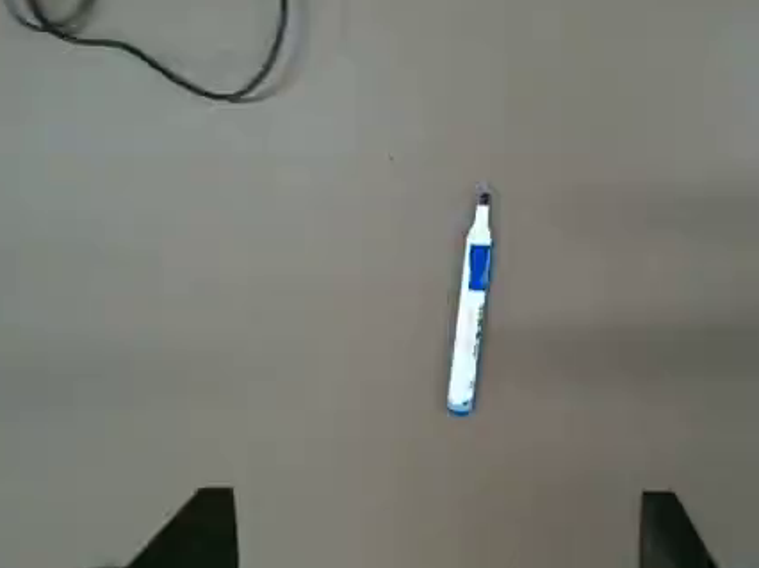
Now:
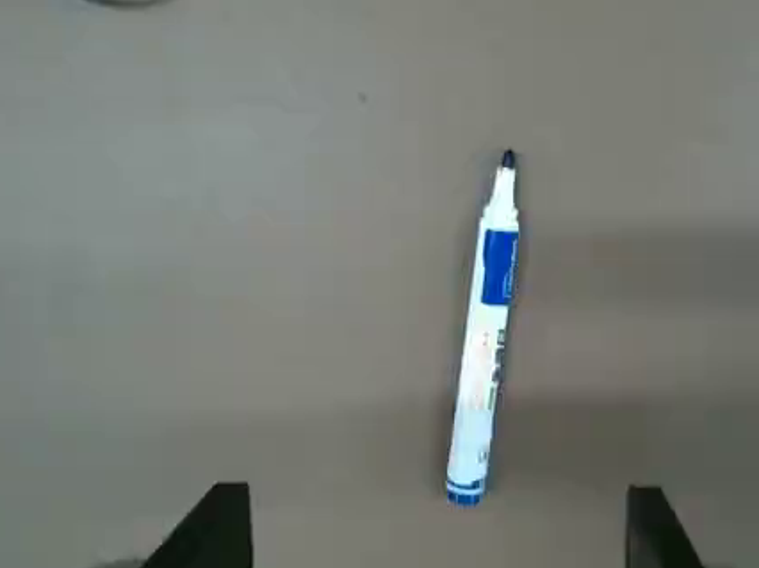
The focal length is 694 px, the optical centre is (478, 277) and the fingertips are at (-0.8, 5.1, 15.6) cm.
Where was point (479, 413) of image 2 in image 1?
[468, 357]
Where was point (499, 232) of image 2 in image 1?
[479, 245]
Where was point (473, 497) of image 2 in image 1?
[464, 412]
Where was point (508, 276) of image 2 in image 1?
[485, 273]
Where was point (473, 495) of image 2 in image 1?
[463, 411]
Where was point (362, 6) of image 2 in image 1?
[394, 99]
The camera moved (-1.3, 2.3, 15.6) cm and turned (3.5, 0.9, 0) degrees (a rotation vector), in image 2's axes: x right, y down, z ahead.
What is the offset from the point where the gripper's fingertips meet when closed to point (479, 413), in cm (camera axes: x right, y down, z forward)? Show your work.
Same point in image 1: (468, 357)
Lens distortion: small
Corrected for the turn = (468, 357) rotated by (-3.5, -0.9, 0) degrees = (457, 400)
Parallax in x = 457 - 479 = -22 px
Pixels from centre = 457 - 478 = -21 px
Depth = (focal length · move right - pixels from centre · move ahead) / parallax = (694 · (-1.3) - (-21) · 15.6) / (-22) = (-902.2 - (-327.6)) / (-22) = -574.6 / (-22) = 26.1 cm
Right of the camera = (x - centre x) · depth / focal length = (479 - 478) · 26.1 / 694 = 0.0 cm
Down from the camera = (y - centre y) · depth / focal length = (413 - 277) · 26.1 / 694 = 5.1 cm
From the fingertips = (right, down, depth) - fingertips = (0.0, 5.1, 26.1) - (-0.8, 5.1, 15.6) = (0.8, 0.0, 10.5) cm
Would the fingertips close on that exact spot? no
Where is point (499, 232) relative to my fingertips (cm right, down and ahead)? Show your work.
Same point in image 1: (479, 245)
Lens distortion: small
Corrected for the turn = (479, 245) rotated by (-3.5, -0.9, 0) degrees = (468, 287)
Parallax in y = 287 - 232 = 55 px
Pixels from centre = 287 - 277 = 10 px
Depth = (focal length · move down - pixels from centre · move ahead) / parallax = (694 · 2.3 - 10 · 15.6) / 55 = (1596.2 - 156) / 55 = 1440.2 / 55 = 26.2 cm
Right of the camera = (x - centre x) · depth / focal length = (499 - 478) · 26.2 / 694 = 0.8 cm
Down from the camera = (y - centre y) · depth / focal length = (232 - 277) · 26.2 / 694 = -1.7 cm
From the fingertips = (right, down, depth) - fingertips = (0.8, -1.7, 26.2) - (-0.8, 5.1, 15.6) = (1.6, -6.8, 10.6) cm
Would the fingertips close on that exact spot? no
